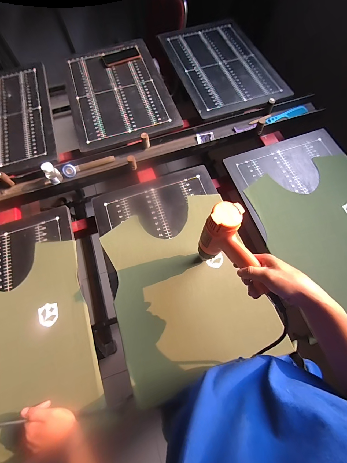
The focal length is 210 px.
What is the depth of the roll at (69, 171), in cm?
70.9
